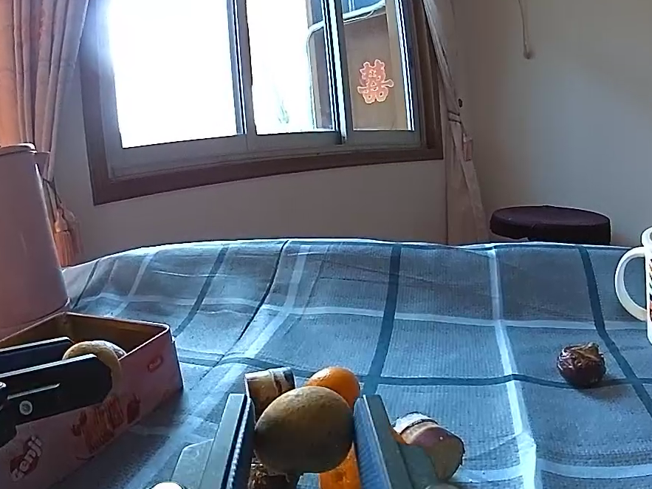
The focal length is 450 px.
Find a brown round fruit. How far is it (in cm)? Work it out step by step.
Location: (304, 429)
Edge pixels: (303, 387), (303, 472)
Apparent span = 472 − 387 = 85 px
True span ≈ 2.4 cm
Depth = focal length × true span / apparent span = 450 × 2.4 / 85 = 12.7 cm
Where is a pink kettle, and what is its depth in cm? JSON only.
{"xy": [13, 286], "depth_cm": 46.9}
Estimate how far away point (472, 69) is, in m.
2.304
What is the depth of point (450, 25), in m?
2.033
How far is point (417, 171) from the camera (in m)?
2.211
